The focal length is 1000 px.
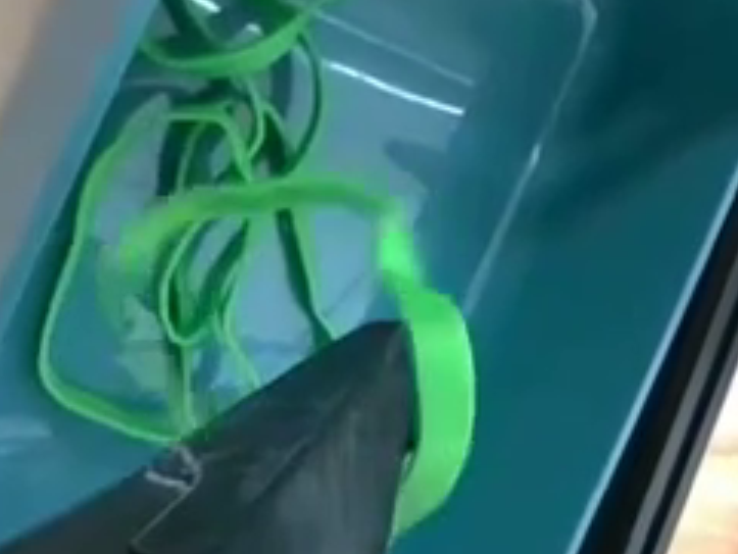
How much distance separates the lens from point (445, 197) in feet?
0.760

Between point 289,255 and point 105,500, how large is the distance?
14.6 centimetres

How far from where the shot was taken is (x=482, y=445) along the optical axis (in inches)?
9.38

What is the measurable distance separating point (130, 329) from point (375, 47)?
0.075 meters

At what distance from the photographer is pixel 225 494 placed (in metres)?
0.070

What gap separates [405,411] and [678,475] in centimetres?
20.1

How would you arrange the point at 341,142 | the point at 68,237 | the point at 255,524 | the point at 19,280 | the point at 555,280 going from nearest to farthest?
the point at 255,524, the point at 19,280, the point at 68,237, the point at 341,142, the point at 555,280

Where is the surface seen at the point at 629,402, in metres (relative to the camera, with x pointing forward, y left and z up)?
(0.219, -0.058, -0.028)

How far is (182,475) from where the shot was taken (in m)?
0.074

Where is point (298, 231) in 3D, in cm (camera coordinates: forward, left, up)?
(21.4, 1.4, 1.0)

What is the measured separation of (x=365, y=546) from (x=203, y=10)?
0.127 meters

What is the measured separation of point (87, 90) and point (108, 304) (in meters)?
0.096

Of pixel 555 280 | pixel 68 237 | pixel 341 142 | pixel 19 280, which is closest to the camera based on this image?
pixel 19 280

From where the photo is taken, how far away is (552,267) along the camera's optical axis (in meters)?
0.238

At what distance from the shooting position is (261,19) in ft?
0.645

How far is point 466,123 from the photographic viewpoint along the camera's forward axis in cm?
22.9

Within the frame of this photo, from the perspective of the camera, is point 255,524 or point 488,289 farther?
point 488,289

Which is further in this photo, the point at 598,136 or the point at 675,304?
the point at 598,136

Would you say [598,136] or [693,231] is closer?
[693,231]

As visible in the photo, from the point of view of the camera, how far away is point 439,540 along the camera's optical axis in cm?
24.0

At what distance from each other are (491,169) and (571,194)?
0.068 feet

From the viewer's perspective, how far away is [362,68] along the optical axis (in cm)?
21.2

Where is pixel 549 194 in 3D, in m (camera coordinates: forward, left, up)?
(0.240, -0.044, 0.020)
